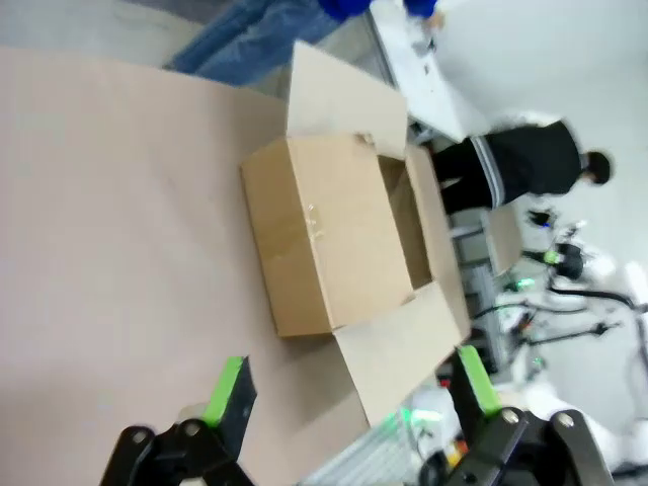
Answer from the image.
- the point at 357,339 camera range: 45.7 centimetres
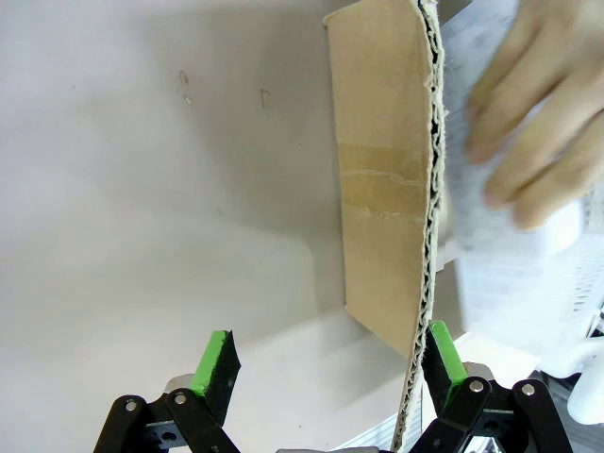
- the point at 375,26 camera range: 16.5 centimetres
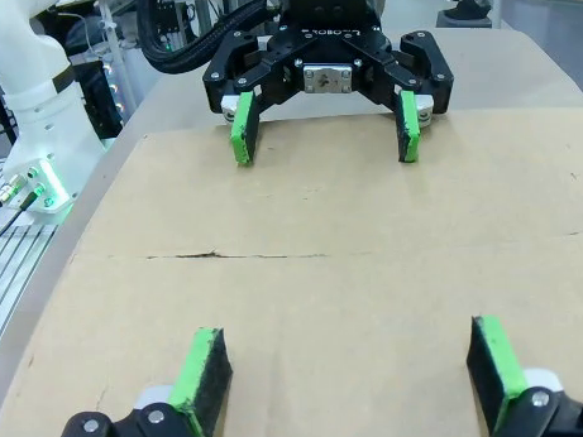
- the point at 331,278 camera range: 18.1 centimetres
